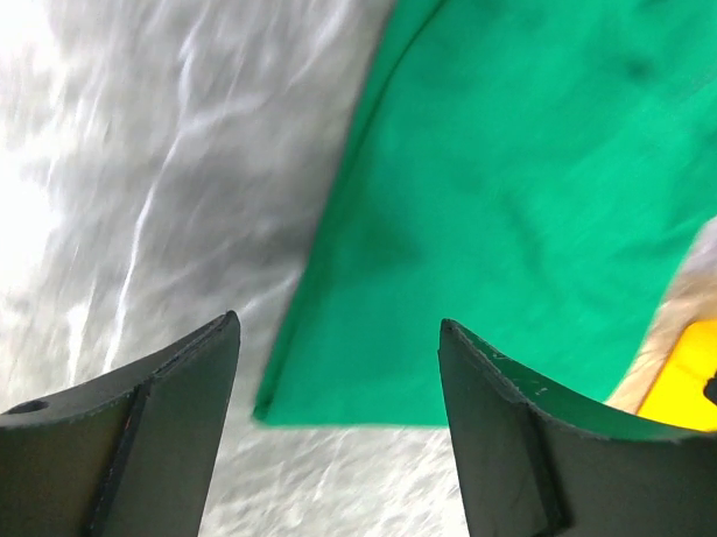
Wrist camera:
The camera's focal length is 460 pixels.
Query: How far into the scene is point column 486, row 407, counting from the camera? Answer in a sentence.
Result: It's roughly 9.6 cm from the lens.
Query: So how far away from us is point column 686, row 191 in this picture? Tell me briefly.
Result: Maybe 26.1 cm.
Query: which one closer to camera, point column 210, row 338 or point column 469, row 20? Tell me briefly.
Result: point column 210, row 338
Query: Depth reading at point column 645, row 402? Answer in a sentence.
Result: I'd estimate 40.7 cm.
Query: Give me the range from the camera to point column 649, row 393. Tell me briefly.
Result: Looks like 40.3 cm.
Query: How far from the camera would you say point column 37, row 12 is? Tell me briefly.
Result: Approximately 12.0 cm.
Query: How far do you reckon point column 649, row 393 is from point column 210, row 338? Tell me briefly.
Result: Straight line: 42.2 cm.
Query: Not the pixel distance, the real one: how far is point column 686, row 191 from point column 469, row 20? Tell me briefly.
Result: Somewhere around 18.1 cm.
